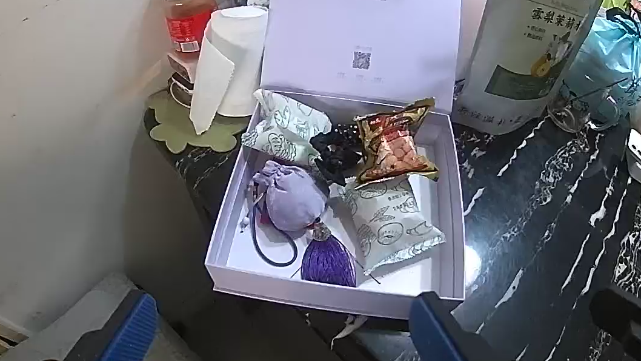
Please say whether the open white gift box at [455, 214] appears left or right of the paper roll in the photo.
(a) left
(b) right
b
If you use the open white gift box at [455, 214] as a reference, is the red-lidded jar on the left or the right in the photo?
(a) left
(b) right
a
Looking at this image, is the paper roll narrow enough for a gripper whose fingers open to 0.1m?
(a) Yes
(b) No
a
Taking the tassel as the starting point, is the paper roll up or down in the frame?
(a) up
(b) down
a
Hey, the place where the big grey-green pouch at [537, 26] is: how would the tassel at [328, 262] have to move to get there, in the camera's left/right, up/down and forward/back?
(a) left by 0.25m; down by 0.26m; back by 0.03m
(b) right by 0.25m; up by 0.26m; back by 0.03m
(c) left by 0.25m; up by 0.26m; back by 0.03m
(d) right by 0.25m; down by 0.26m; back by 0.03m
b
